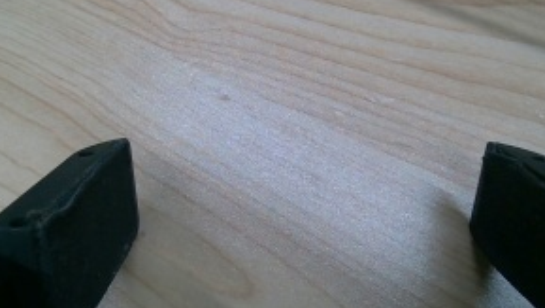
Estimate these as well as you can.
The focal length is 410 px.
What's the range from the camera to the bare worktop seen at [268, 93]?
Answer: 0.118 meters
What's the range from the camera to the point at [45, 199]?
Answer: 0.062 meters
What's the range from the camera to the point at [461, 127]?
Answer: 0.113 meters
